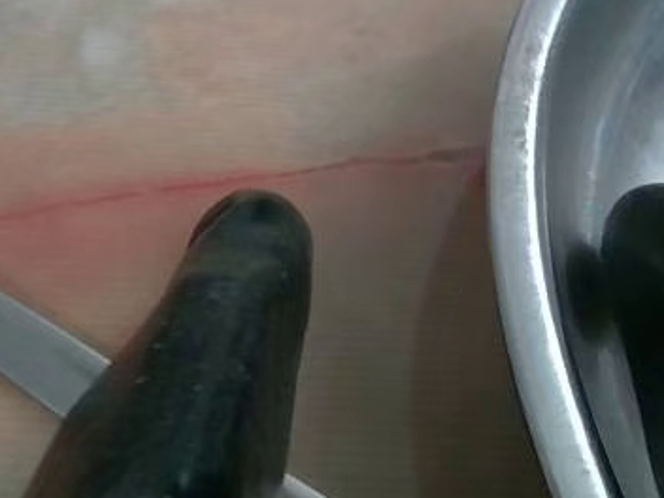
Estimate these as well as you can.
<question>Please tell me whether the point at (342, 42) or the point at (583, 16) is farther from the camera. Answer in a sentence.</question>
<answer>Of the pair the point at (342, 42) and the point at (583, 16), the one farther out is the point at (342, 42).</answer>
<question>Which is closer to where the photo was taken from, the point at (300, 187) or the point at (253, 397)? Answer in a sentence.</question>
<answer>Of the point at (300, 187) and the point at (253, 397), the one in front from the camera's view is the point at (253, 397).</answer>
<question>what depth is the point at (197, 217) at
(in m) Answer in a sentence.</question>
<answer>The depth of the point at (197, 217) is 0.117m.</answer>
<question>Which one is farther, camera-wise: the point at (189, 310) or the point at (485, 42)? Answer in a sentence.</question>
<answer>Of the point at (189, 310) and the point at (485, 42), the more distant from the viewpoint is the point at (485, 42).</answer>
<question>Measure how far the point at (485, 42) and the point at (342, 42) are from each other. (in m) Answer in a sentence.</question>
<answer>The straight-line distance between the point at (485, 42) and the point at (342, 42) is 0.026m.</answer>
